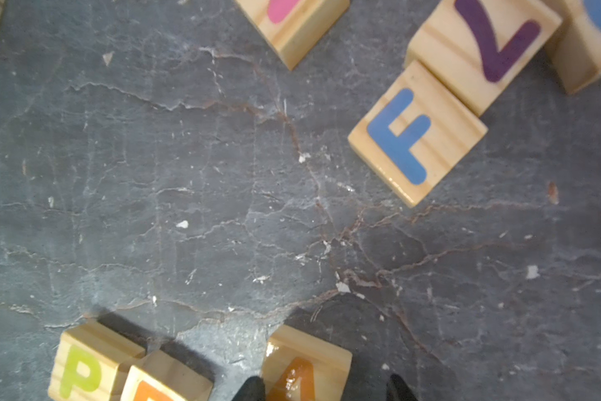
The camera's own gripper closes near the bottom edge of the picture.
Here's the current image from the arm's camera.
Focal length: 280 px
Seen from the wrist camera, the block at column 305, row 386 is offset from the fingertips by 8 mm to the left.
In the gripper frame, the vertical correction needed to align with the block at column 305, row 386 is 3 mm up.
